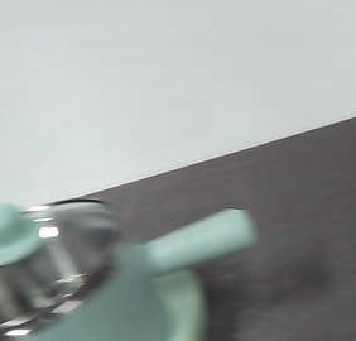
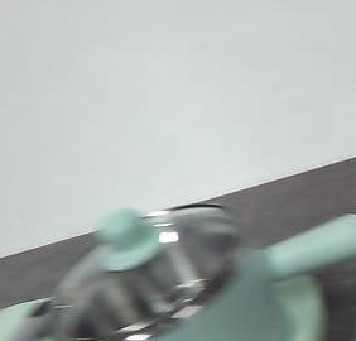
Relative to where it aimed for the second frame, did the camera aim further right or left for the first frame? right
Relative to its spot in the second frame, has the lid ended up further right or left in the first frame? left
